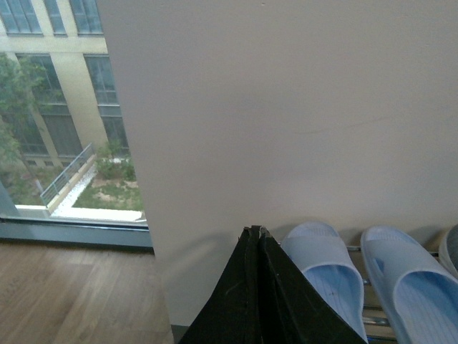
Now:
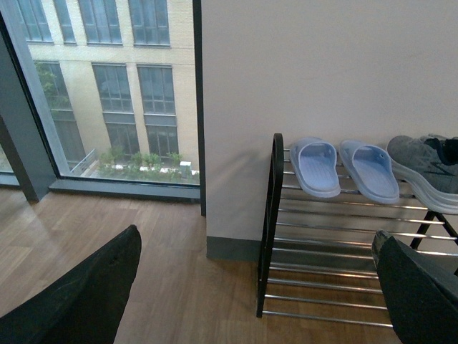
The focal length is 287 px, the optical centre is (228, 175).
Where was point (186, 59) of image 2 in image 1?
hidden
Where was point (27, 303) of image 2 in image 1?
on the gripper
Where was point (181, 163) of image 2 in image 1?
hidden
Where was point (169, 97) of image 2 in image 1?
hidden
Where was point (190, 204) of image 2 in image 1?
hidden
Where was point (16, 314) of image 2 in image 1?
on the gripper
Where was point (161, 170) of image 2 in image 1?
hidden
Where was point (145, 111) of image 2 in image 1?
hidden
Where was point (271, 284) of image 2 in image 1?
hidden
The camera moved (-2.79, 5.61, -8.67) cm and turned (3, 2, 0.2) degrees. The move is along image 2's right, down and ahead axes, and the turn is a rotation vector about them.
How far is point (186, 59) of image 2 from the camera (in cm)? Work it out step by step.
Same point in image 1: hidden, so can't triangulate
Depth ≈ 109.3 cm
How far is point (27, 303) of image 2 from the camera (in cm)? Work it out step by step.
Same point in image 1: it moves with the camera, so can't triangulate
Depth ≈ 6.2 cm
